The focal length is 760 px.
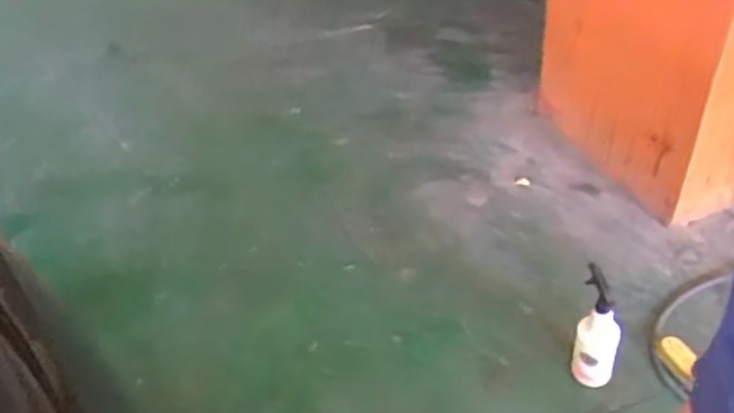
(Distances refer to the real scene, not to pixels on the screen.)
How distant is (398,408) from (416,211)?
0.585 m

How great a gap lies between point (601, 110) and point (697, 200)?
1.121 feet

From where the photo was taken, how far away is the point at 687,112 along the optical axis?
1.869 meters

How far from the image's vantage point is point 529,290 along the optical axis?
184.4 cm

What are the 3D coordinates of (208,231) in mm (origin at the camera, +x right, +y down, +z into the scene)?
(-419, 67, 2016)

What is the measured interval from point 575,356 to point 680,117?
2.251 ft

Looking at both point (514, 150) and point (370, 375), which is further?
point (514, 150)

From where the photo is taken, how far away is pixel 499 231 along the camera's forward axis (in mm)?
1929

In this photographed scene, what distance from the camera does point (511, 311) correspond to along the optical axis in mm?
1823

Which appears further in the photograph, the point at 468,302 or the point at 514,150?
the point at 514,150

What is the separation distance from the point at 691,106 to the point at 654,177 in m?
0.224

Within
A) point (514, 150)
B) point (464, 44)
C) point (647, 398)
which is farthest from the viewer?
point (464, 44)

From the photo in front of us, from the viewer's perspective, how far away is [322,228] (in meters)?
2.012

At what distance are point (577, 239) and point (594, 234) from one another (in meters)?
0.045

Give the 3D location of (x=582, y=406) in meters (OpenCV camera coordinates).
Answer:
(0.458, 0.426, 1.618)

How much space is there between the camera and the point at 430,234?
198.2 cm

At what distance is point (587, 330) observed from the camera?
1587mm

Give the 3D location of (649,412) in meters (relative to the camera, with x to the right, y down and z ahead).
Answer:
(0.596, 0.435, 1.609)

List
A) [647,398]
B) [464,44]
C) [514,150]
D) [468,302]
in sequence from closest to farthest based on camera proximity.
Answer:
[647,398]
[468,302]
[514,150]
[464,44]

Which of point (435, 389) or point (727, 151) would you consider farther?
point (727, 151)

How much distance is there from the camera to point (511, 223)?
1.951 m

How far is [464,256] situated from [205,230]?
0.683 m

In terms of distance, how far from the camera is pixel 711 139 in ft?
6.118
